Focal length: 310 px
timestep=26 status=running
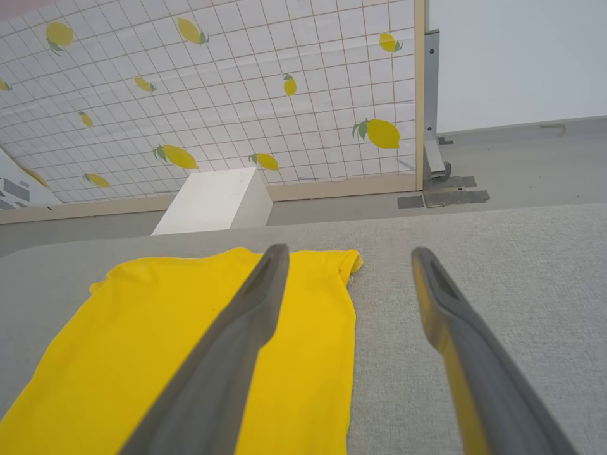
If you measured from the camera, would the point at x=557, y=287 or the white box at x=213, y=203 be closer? the point at x=557, y=287
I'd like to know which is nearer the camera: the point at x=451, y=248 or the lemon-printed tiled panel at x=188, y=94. the point at x=451, y=248
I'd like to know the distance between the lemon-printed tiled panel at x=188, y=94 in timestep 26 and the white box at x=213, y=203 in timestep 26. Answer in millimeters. around 272 mm
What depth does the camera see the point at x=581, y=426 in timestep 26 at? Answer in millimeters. around 179 mm
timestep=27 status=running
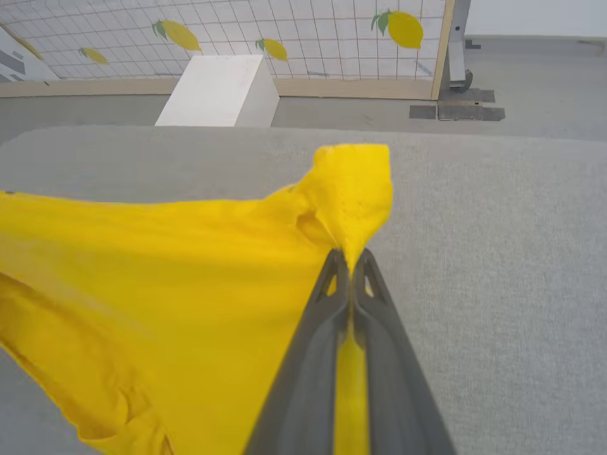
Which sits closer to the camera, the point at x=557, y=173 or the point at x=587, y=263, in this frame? the point at x=587, y=263
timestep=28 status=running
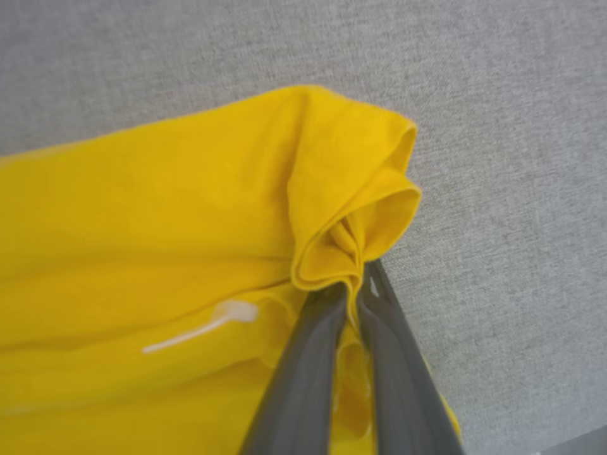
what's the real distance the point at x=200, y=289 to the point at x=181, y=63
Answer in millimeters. around 76 mm
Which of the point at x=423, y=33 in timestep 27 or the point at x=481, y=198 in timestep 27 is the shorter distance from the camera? the point at x=481, y=198 in timestep 27
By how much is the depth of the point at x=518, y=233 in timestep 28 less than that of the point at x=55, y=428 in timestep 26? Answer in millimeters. 170 mm
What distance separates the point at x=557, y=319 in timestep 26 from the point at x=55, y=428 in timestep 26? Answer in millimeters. around 432 mm
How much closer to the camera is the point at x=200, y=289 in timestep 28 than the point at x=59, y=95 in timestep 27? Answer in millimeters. 1092 mm
